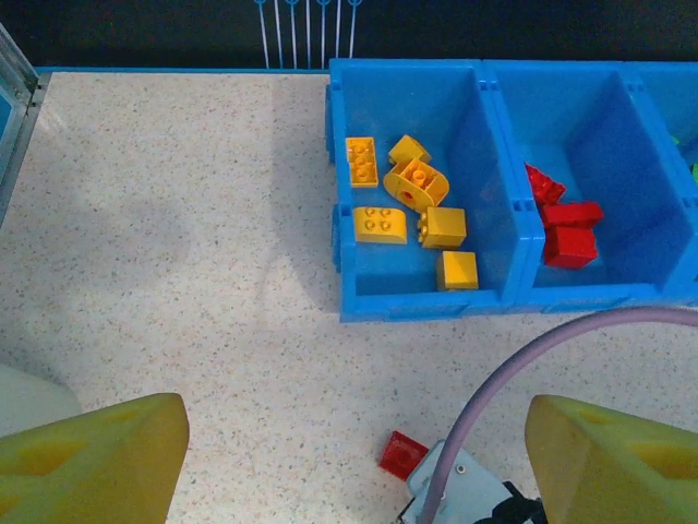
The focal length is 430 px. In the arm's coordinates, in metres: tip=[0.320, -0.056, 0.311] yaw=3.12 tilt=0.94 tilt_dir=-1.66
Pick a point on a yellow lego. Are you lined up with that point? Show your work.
Yellow lego: at (376, 224)
Going straight down, the gripper lands at: (321, 458)
Gap right in the picture ≈ 0.047 m
Gap up in the picture ≈ 0.220 m
Picture right, in the arm's axes = (cos(yaw), sin(yaw)) = (cos(3.12), sin(3.12)) = (-1.000, 0.022)
Picture up, in the arm's axes = (-sin(yaw), cos(yaw)) = (-0.022, -1.000)
Move = gap right × picture right + gap up × picture up = 0.047 × (-1.000, 0.022) + 0.220 × (-0.022, -1.000) = (-0.052, -0.219) m
Goal = tip + move = (0.320, -0.056) + (-0.052, -0.219) = (0.268, -0.275) m
Distance to move = √((-0.052)² + (-0.219)²) = 0.225 m
Lined up (within 0.02 m)? 0.225 ≥ 0.02, so no
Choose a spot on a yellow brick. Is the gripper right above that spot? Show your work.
Yellow brick: at (456, 268)
Going straight down, the gripper lands at: (321, 458)
Gap right in the picture ≈ 0.120 m
Gap up in the picture ≈ 0.167 m
Picture right, in the arm's axes = (cos(yaw), sin(yaw)) = (cos(3.12), sin(3.12)) = (-1.000, 0.022)
Picture up, in the arm's axes = (-sin(yaw), cos(yaw)) = (-0.022, -1.000)
Move = gap right × picture right + gap up × picture up = 0.120 × (-1.000, 0.022) + 0.167 × (-0.022, -1.000) = (-0.124, -0.164) m
Goal = tip + move = (0.320, -0.056) + (-0.124, -0.164) = (0.196, -0.220) m
Distance to move = √((-0.124)² + (-0.164)²) = 0.206 m
Lined up (within 0.02 m)? 0.206 ≥ 0.02, so no
